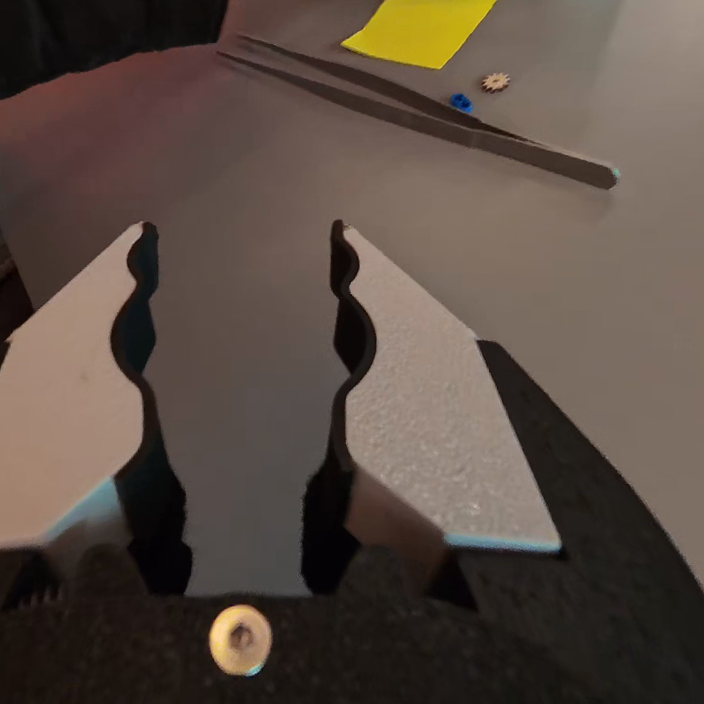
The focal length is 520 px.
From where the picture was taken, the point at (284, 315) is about 26.7cm away.
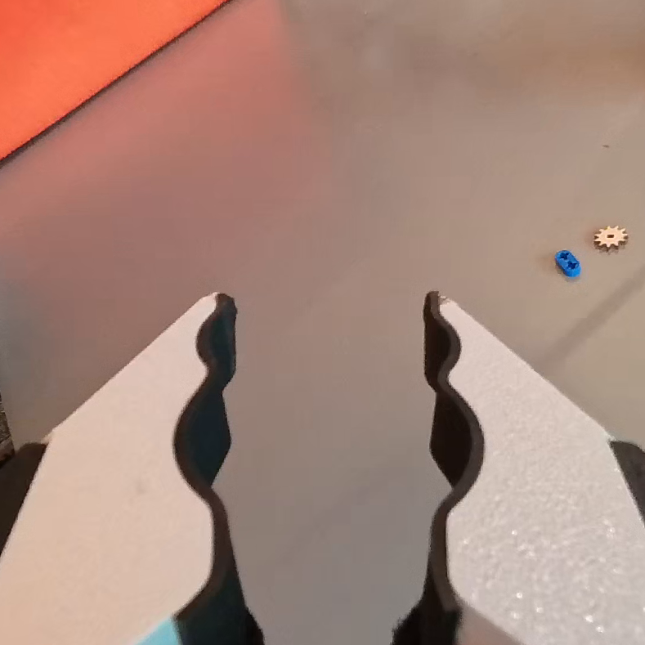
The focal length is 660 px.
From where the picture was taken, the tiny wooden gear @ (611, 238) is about 31.1cm away.
